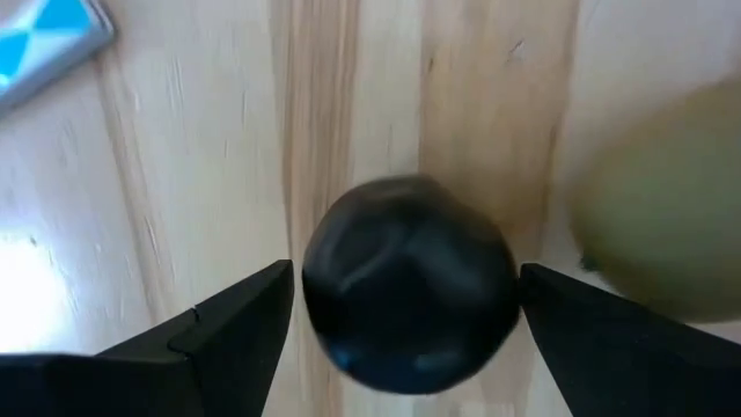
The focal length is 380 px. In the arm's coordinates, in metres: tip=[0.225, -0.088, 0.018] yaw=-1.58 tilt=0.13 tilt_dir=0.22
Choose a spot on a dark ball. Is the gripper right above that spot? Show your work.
Dark ball: at (410, 282)
Spot straight below the gripper: (408, 277)
Offset right in the image ~ -0.001 m
Offset up in the image ~ 0.009 m
Image right, in the arm's axes = (cos(yaw), sin(yaw)) = (cos(-1.58), sin(-1.58)) = (-0.009, -1.000)
Image up, in the arm's axes = (-sin(yaw), cos(yaw)) = (1.000, -0.009)
Move = offset right * image right + offset up * image up = -0.001 * (-0.009, -1.000) + 0.009 * (1.000, -0.009) = (0.009, 0.001) m
Goal = tip + move = (0.225, -0.088) + (0.009, 0.001) = (0.234, -0.087) m
Distance to move = sqrt(0.009**2 + 0.001**2) = 0.009 m
Lined up (within 0.02 m)? 0.009 < 0.02, so yes
